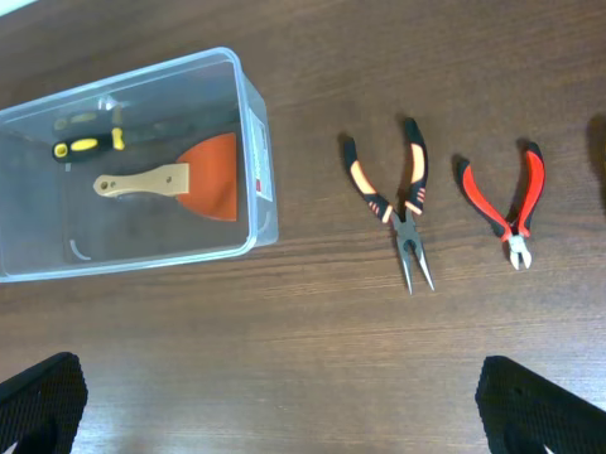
Input: Would pushing the tan handle seen at (164, 182) toward the gripper mean moving it leftward in the camera's view?
Output: no
Input: Using pixel coordinates with the origin at the top-left corner, does the red-and-black handle seen at (380, 207) have a smaller x value than the tan handle seen at (164, 182)?
Output: no
